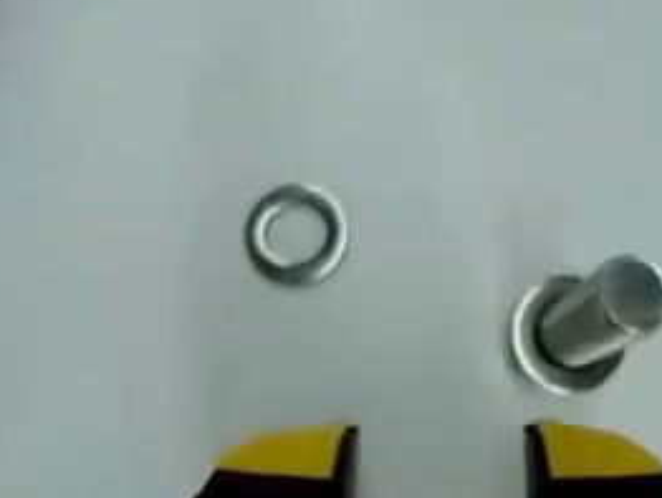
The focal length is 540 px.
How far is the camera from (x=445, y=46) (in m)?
0.20

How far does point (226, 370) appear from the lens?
171 mm

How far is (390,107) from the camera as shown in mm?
194

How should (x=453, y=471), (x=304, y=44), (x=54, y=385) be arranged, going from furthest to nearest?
(x=304, y=44) > (x=54, y=385) > (x=453, y=471)

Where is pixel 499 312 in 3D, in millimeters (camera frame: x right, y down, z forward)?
(53, 21, 164)

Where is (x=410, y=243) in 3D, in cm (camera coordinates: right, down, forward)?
(2.6, -0.2, 17.6)

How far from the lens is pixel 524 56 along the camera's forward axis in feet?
0.64

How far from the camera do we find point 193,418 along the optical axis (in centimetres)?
16.7

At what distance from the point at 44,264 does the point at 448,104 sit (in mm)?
170

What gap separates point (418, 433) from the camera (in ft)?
0.51

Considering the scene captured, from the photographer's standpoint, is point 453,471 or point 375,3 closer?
point 453,471

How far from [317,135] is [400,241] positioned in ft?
0.17

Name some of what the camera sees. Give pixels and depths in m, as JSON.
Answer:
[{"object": "washer", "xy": [296, 233], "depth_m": 0.183}, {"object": "large bolt", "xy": [595, 312], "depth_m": 0.103}]

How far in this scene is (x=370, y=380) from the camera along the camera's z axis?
0.537 ft

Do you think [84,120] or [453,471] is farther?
[84,120]

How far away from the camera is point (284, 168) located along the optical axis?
0.19 meters

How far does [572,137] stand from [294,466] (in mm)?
152
